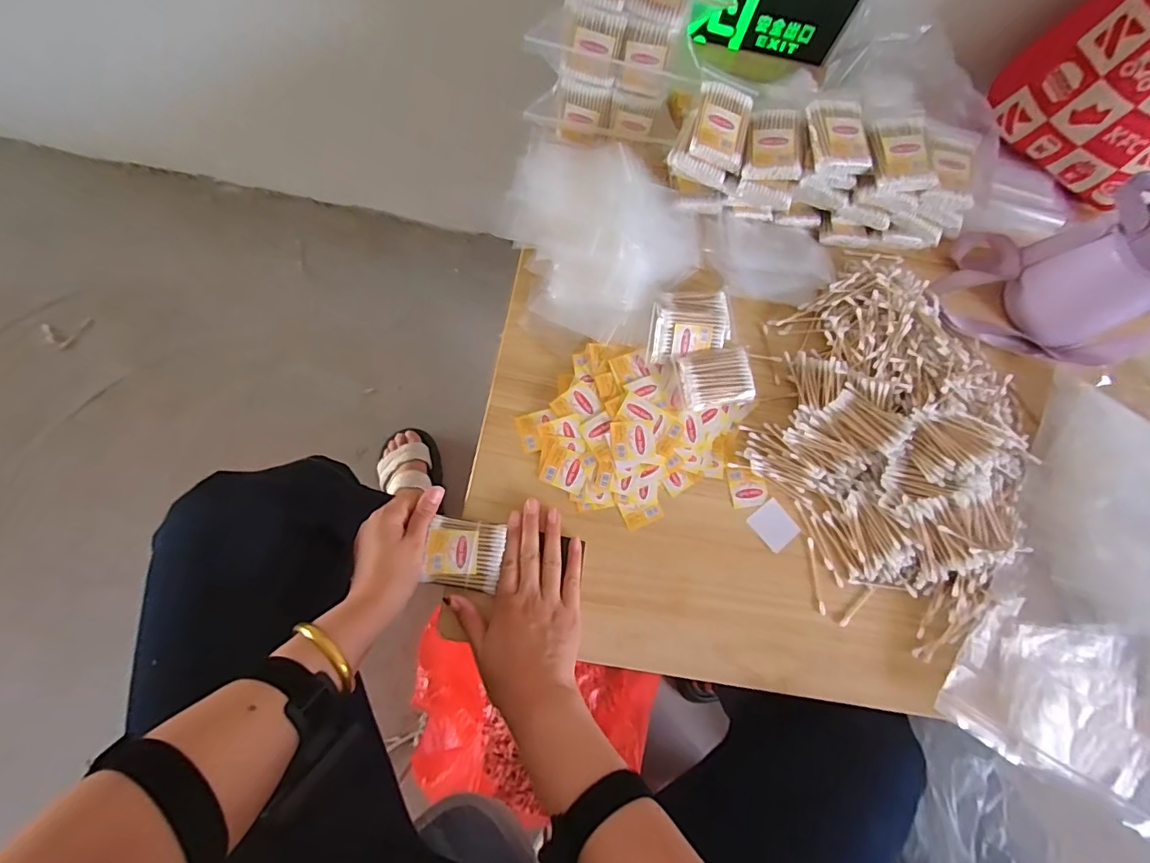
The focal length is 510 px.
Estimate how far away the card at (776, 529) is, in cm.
51.1
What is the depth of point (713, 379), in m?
0.517
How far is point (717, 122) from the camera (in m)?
0.510
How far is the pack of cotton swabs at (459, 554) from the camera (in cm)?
47.1
